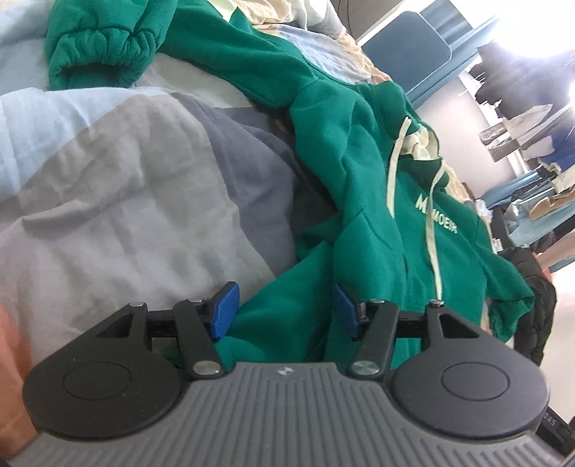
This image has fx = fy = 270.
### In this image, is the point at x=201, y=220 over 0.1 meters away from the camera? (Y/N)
Y

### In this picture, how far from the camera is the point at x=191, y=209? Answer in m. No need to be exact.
0.18 meters

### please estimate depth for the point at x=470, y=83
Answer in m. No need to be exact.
1.71 meters

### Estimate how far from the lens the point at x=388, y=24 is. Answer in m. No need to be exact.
1.10 meters

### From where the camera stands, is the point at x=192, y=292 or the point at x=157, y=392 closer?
the point at x=157, y=392

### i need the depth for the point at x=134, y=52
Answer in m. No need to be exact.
0.15 meters

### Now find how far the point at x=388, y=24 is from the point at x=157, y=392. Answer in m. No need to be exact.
1.67 meters

